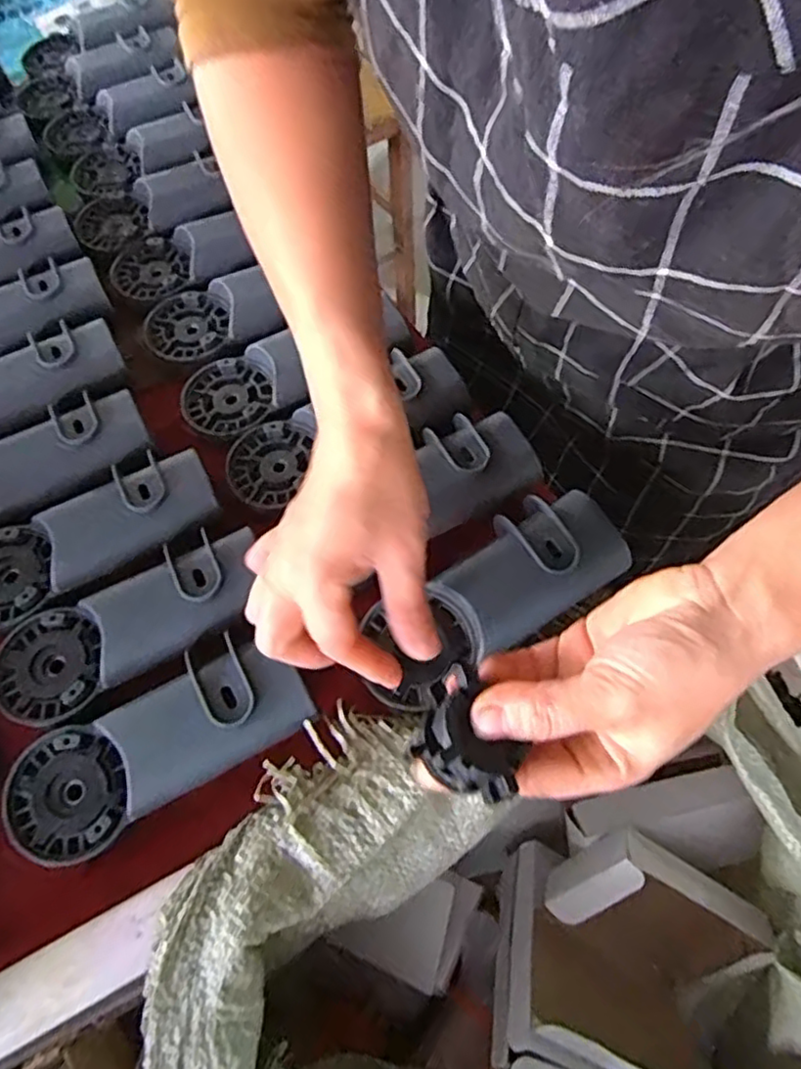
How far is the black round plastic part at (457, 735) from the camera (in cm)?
25.6
